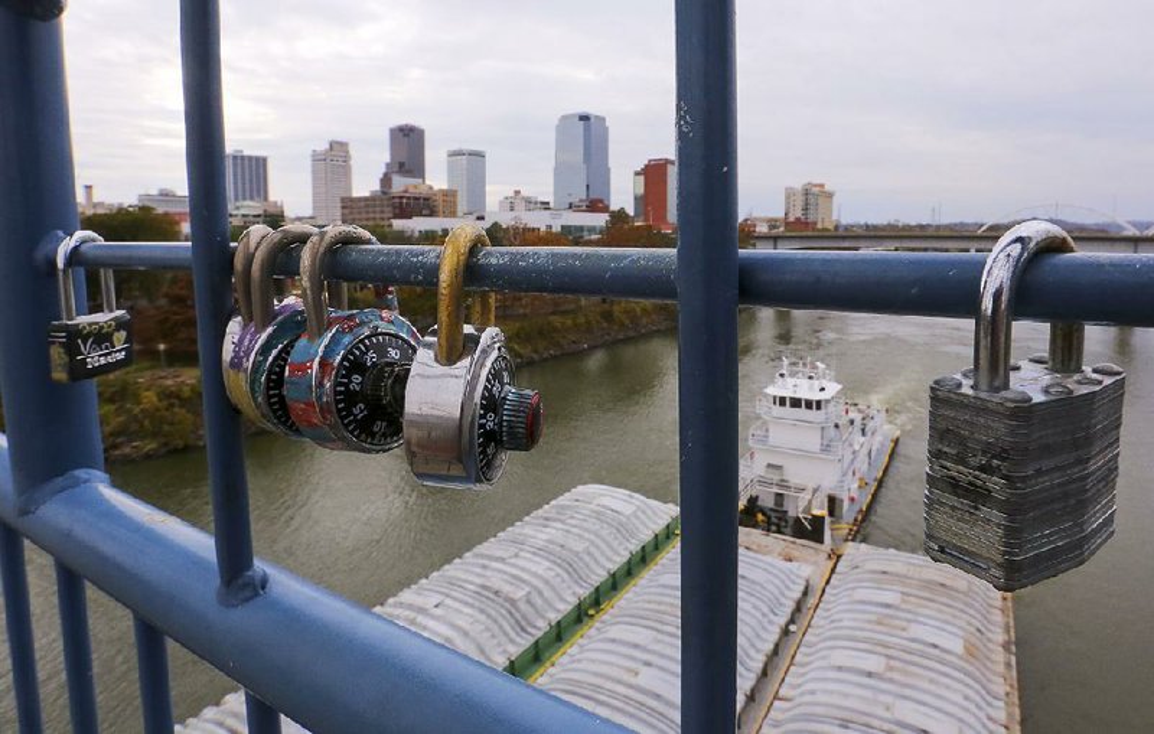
range to the striped combination lock at x=346, y=361: 353 millimeters
the padlock at x=1023, y=440 measured length: 87 millimeters
width (the padlock at x=1023, y=440): 44 millimeters
max dimension of the striped combination lock at x=346, y=361: 73 millimeters
